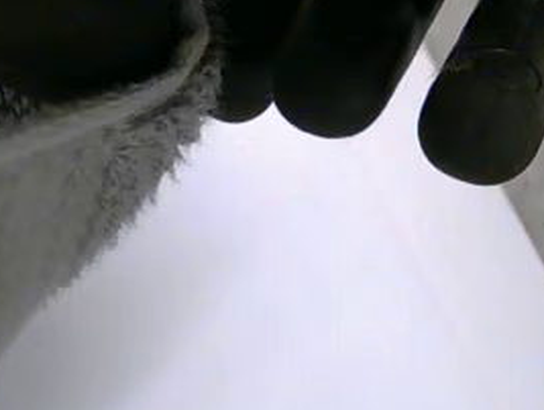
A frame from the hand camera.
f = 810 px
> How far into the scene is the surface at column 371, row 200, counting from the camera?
~53.7 cm
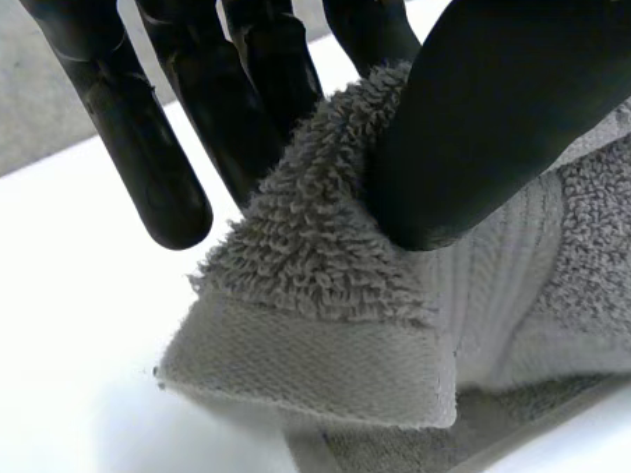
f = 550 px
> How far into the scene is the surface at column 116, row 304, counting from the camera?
~43.4 cm
